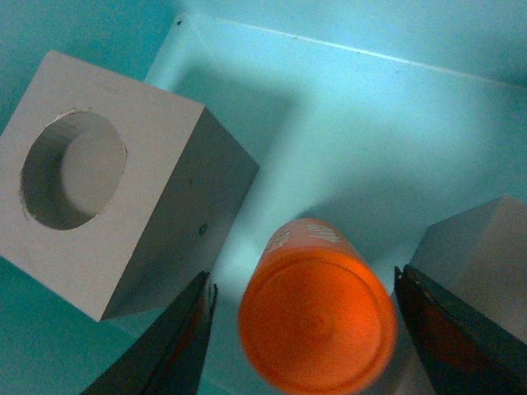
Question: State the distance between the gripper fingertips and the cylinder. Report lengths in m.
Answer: About 0.016 meters

